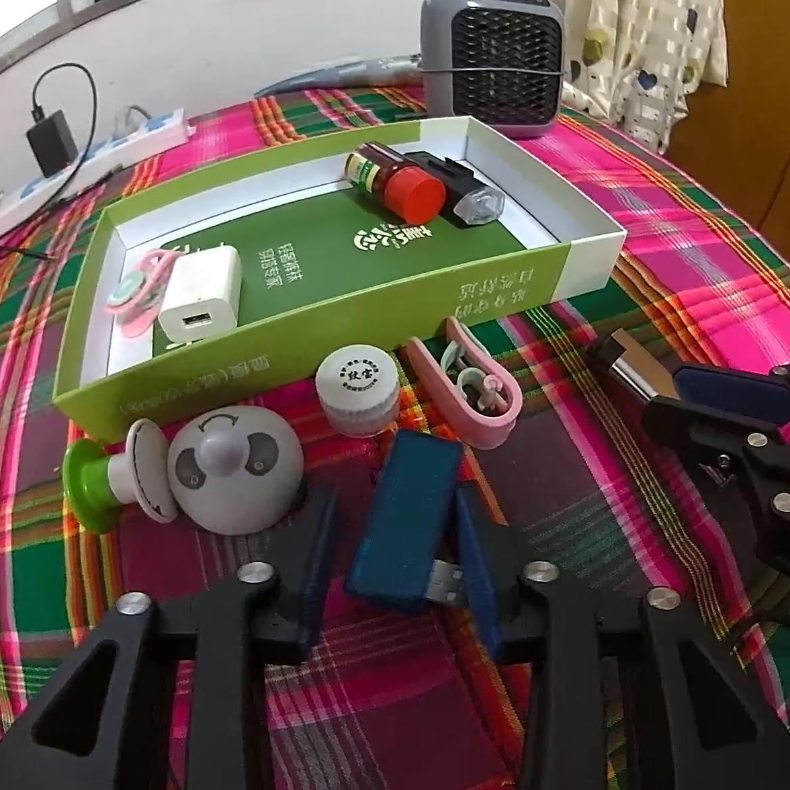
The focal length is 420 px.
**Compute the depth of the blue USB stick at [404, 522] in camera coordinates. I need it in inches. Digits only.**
4.3

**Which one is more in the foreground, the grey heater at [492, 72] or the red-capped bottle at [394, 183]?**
red-capped bottle

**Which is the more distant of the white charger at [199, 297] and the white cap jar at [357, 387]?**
white charger

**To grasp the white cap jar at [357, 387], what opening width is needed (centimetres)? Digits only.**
2.6

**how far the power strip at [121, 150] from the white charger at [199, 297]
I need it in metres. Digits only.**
0.310

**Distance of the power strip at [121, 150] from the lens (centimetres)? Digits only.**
29.4

